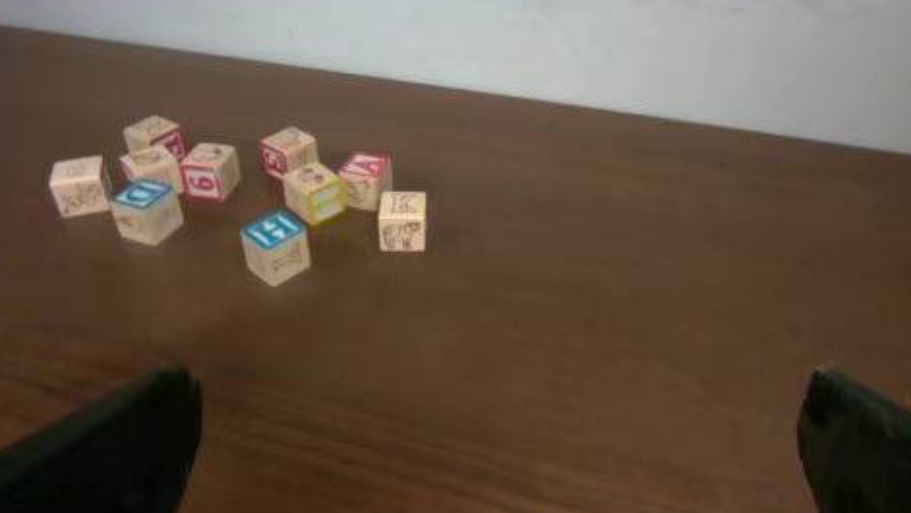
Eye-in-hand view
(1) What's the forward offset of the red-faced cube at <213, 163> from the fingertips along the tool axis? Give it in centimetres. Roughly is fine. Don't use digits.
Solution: thirty-four centimetres
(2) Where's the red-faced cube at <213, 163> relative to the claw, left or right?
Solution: left
